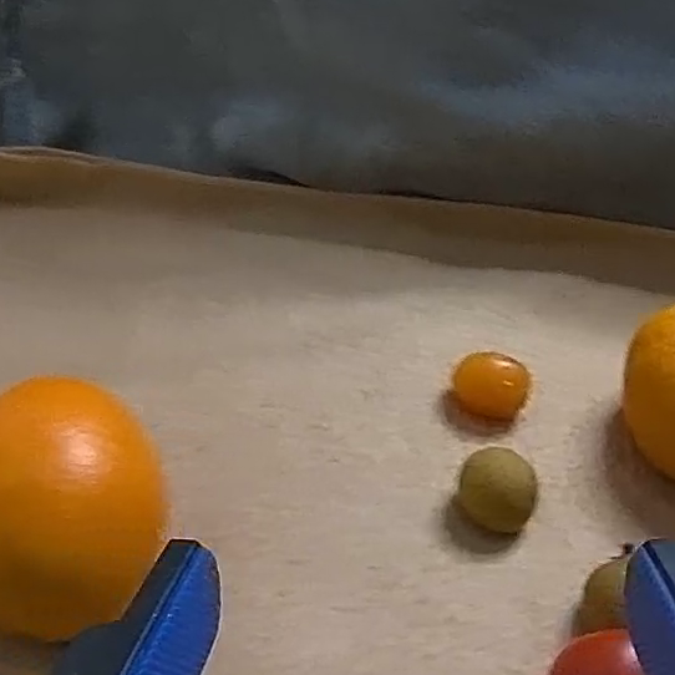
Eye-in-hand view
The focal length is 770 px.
If you sort the brownish-green fruit seen at (x=497, y=483) and the orange seen at (x=54, y=495) by negative x ascending, which is at index 0, the brownish-green fruit seen at (x=497, y=483) or the orange seen at (x=54, y=495)?
=> The brownish-green fruit
Does a push to the right in the image carry the orange seen at (x=54, y=495) away from or toward the brownish-green fruit seen at (x=497, y=483)?
=> Toward
